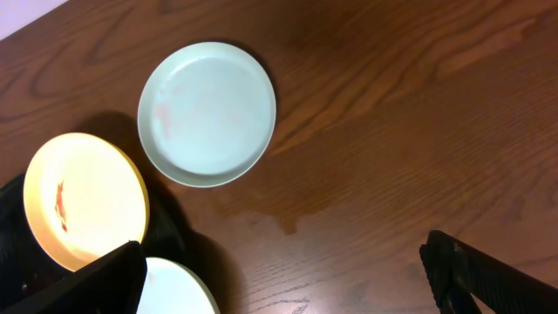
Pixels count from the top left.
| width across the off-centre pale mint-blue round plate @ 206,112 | 18.7 centimetres |
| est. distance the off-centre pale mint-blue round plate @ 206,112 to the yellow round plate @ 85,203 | 21.0 centimetres |
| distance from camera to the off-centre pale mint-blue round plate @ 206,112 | 37.0 centimetres |
